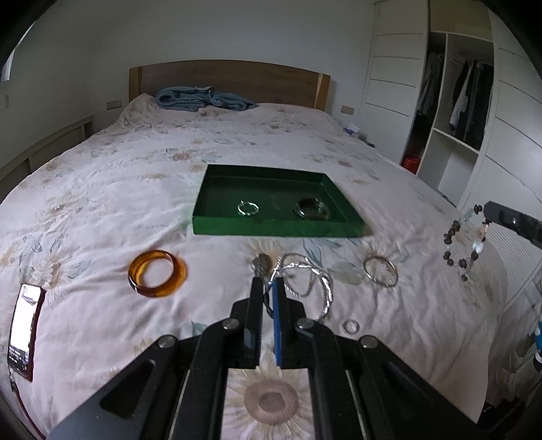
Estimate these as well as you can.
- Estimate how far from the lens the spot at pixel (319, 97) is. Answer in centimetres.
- The spot at pixel (319, 97) sits about 169.1 cm away.
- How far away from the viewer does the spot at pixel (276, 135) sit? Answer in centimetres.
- The camera is 93.9 cm from the spot at pixel (276, 135).
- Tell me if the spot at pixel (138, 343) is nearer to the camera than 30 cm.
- yes
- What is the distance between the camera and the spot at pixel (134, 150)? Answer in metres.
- Maybe 0.626 m.
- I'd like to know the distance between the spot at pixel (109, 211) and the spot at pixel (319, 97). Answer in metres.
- Around 2.007 m.
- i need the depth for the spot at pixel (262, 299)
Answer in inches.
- I'd estimate 3.9 in.
